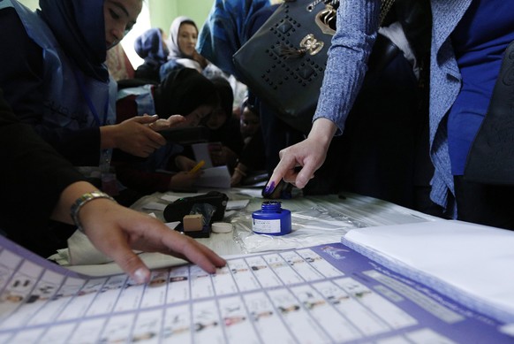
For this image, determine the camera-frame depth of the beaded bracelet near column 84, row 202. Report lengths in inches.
That's 23.1 in.
